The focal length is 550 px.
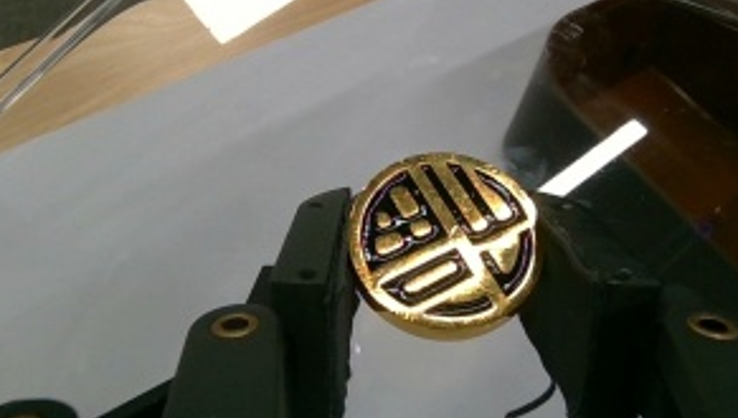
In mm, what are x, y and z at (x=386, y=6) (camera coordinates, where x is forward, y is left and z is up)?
(327, -11, 121)

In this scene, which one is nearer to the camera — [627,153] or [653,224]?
[653,224]

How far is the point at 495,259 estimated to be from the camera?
89mm

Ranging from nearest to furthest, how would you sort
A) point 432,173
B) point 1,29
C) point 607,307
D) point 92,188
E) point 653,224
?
point 607,307, point 432,173, point 653,224, point 92,188, point 1,29

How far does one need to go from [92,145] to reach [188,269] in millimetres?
82

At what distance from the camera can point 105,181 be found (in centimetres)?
24.8

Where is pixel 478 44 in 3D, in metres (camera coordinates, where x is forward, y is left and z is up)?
(0.315, -0.063, 0.095)

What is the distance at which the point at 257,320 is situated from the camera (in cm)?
7.1

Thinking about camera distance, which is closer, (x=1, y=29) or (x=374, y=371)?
(x=374, y=371)

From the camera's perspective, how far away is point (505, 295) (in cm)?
8.6

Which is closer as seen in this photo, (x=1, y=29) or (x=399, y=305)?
(x=399, y=305)

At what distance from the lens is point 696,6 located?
0.918ft

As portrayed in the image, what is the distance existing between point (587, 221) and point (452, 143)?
0.188 metres

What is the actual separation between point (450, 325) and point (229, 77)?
236 mm

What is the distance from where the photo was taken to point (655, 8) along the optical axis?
0.901ft

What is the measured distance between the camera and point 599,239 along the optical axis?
8.4cm

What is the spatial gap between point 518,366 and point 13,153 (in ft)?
0.786

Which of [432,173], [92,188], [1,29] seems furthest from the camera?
[1,29]

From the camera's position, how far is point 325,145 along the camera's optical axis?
0.268 metres

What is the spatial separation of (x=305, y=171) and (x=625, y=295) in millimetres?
200

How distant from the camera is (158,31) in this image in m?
0.307

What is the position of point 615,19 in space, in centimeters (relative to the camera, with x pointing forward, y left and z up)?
(26.5, -12.1, 9.4)

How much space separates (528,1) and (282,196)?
0.678 ft
